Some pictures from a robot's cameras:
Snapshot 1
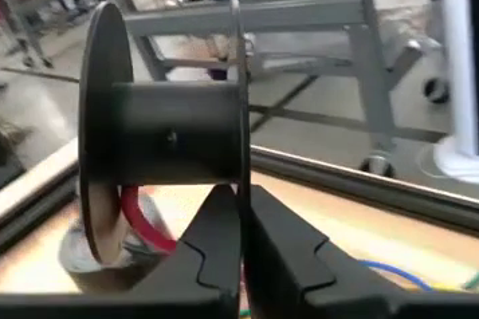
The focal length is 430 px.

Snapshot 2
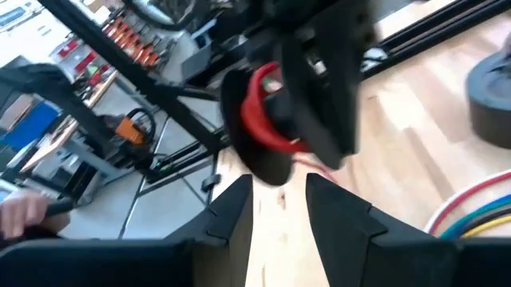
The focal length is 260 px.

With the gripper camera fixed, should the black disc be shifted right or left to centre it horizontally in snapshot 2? Left.
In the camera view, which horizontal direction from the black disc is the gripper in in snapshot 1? Right.
